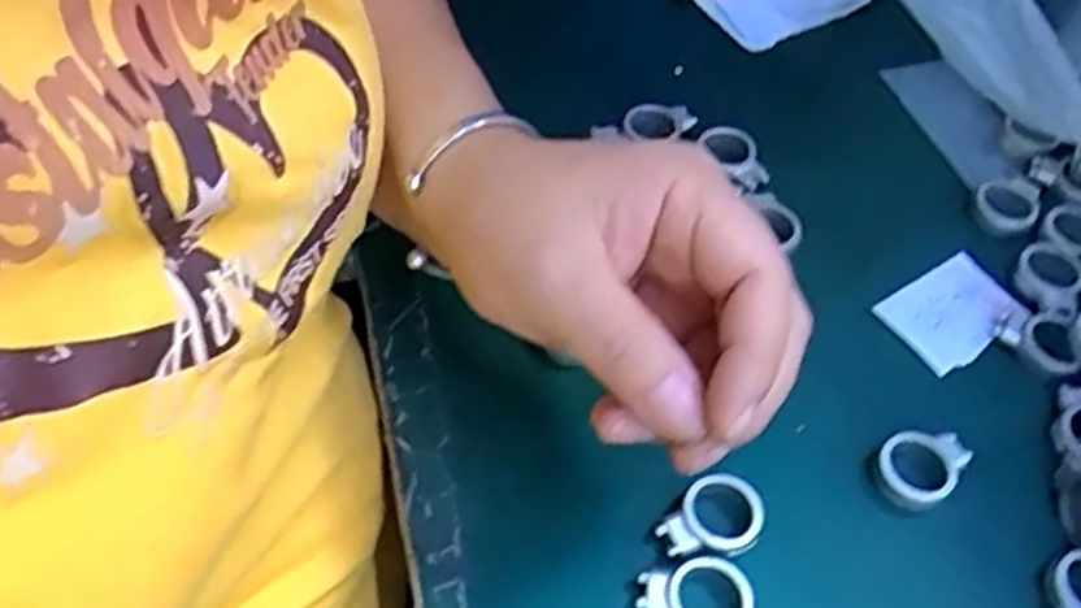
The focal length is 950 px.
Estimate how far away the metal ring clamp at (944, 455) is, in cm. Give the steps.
Endpoints: (874, 459), (972, 459)
Real size ~ 3.3 cm
Size in pixels = 972 - 874 = 98 px
Depth = focal length * real size / size in pixels = 950 * 3.3 / 98 = 32.0 cm
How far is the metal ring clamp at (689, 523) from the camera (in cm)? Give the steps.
Endpoints: (654, 527), (763, 526)
Real size ~ 3.5 cm
Size in pixels = sqrt((763 - 654)**2 + (527 - 526)**2) = 109 px
Depth = focal length * real size / size in pixels = 950 * 3.5 / 109 = 30.5 cm
